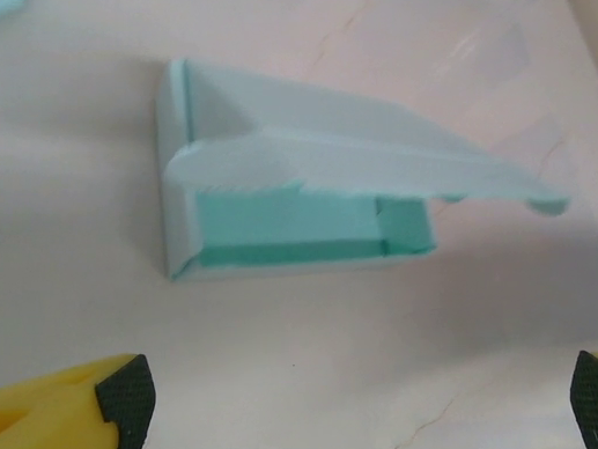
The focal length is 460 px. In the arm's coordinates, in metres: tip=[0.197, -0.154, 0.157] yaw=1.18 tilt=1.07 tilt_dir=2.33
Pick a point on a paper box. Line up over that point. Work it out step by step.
Paper box: at (287, 175)
Going straight down, the gripper lands at: (163, 412)
Gap right in the image ≈ 0.001 m
Gap up in the image ≈ 0.071 m
Image right, in the arm's axes = (cos(yaw), sin(yaw)) = (cos(1.18), sin(1.18)) = (0.381, 0.925)
Image up, in the arm's axes = (-sin(yaw), cos(yaw)) = (-0.925, 0.381)
Move = gap right × image right + gap up × image up = 0.001 × (0.381, 0.925) + 0.071 × (-0.925, 0.381) = (-0.065, 0.028) m
Goal = tip + move = (0.197, -0.154) + (-0.065, 0.028) = (0.132, -0.126) m
Distance to move = √((-0.065)² + 0.028²) = 0.071 m
Lined up to begin with (within 0.02 m)? 0.071 ≥ 0.02, so no
